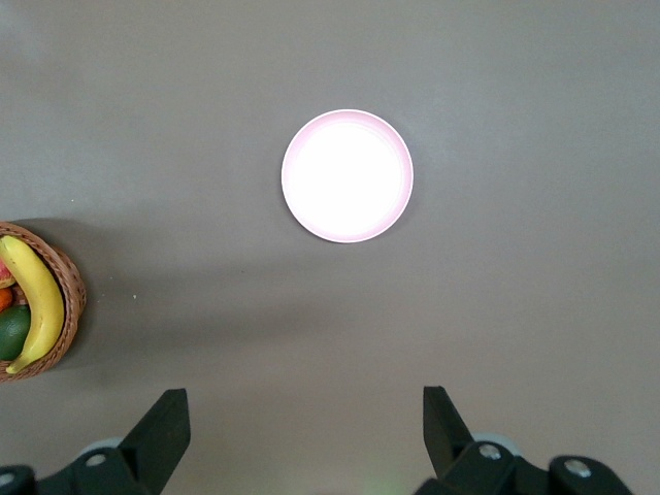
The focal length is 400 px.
- please estimate depth for the surface at <78, 451>
[A] 290 millimetres
[B] 687 millimetres
[C] 446 millimetres
- [B]
- Looking at this photo, what's the depth of the surface at <132, 314>?
[A] 653 millimetres
[B] 1351 millimetres
- [A]
- Need to know the nearer one: the surface at <549, 240> or the surface at <432, 446>.
[A] the surface at <432, 446>
[B] the surface at <549, 240>
- [A]
- So which is further, the surface at <510, 474> or the surface at <178, 294>?
[A] the surface at <178, 294>
[B] the surface at <510, 474>
- [A]
